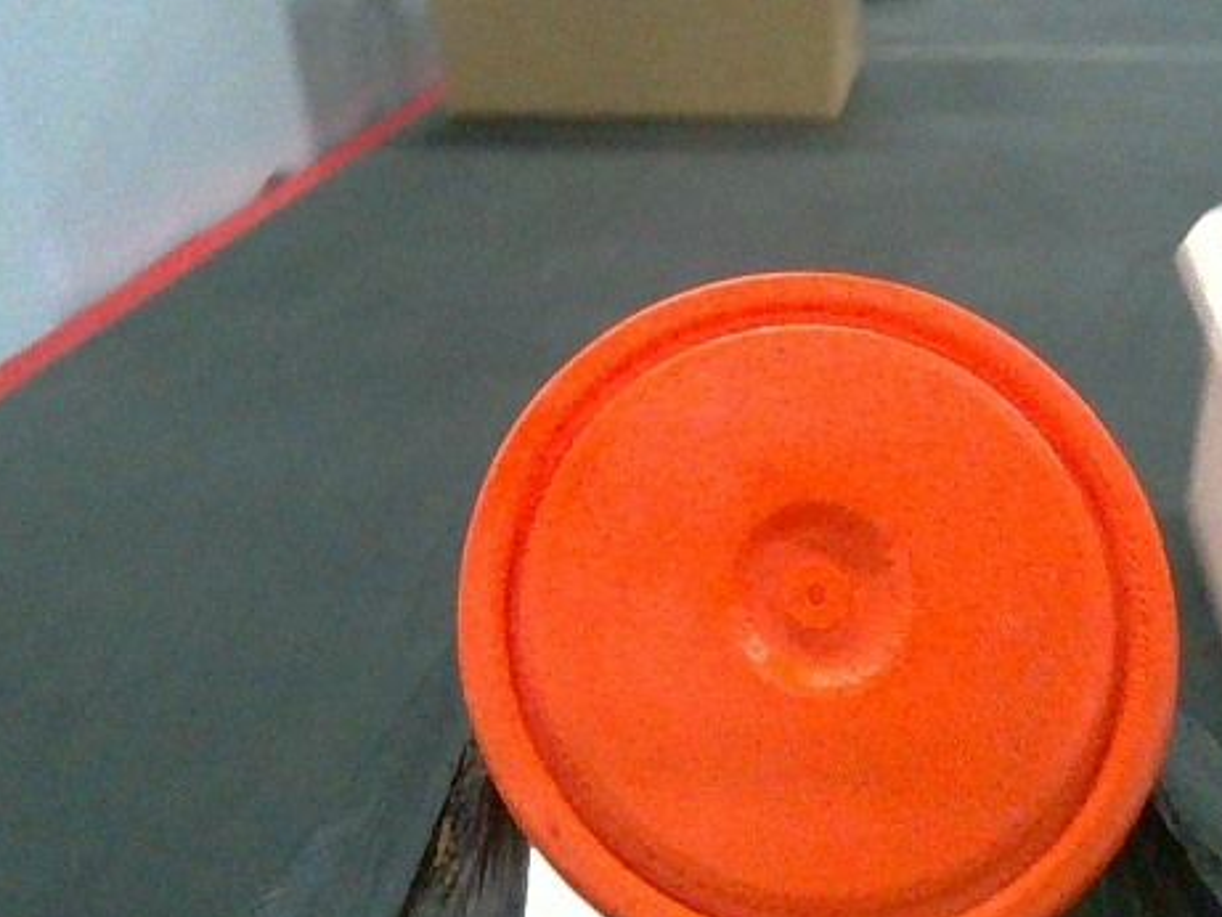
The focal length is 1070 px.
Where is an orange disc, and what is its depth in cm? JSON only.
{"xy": [820, 610], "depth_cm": 6.9}
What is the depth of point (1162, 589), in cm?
6.7
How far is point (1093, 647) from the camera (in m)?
0.067
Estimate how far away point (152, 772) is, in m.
0.408
